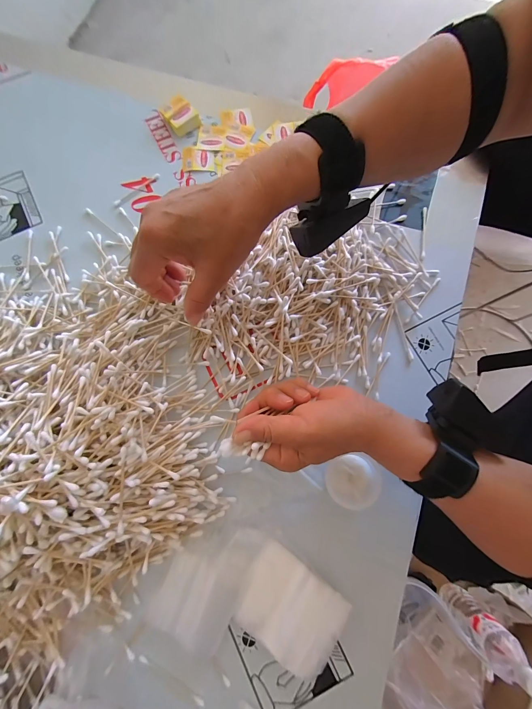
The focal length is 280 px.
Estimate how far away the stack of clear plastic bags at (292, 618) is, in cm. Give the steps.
Opposite edges: (247, 575), (333, 648)
Physical size: about 10.6 cm
Apparent size = sqrt((333 - 247)^2 + (648 - 575)^2) = 113 px
Distance = focal length * physical size / apparent size = 280 * 10.6 / 113 = 26.3 cm
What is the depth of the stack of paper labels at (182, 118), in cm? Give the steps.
Opposite edges: (172, 97), (196, 129)
Physical size: about 5.6 cm
Apparent size = sqrt((196 - 172)^2 + (129 - 97)^2) = 40 px
Distance = focal length * physical size / apparent size = 280 * 5.6 / 40 = 39.2 cm
